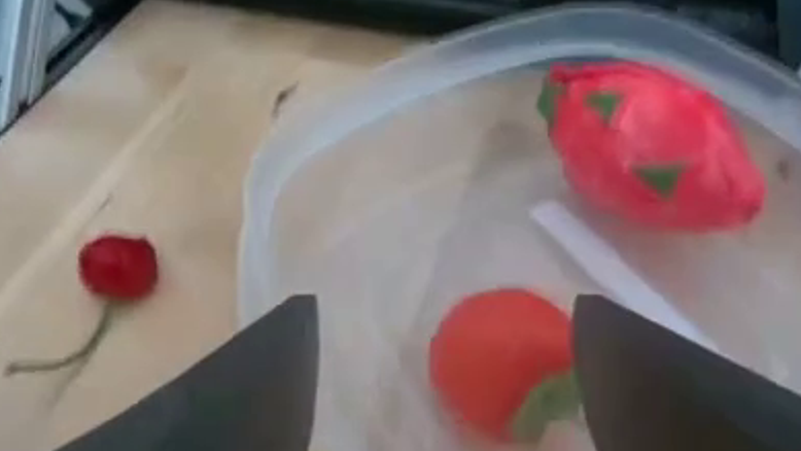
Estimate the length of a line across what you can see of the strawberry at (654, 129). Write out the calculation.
Physical size ≈ 5.3 cm
Edges: (654, 66), (654, 227)
Apparent size = 227 - 66 = 161 px
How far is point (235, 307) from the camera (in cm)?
22.1
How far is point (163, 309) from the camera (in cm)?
22.1
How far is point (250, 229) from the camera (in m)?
0.236
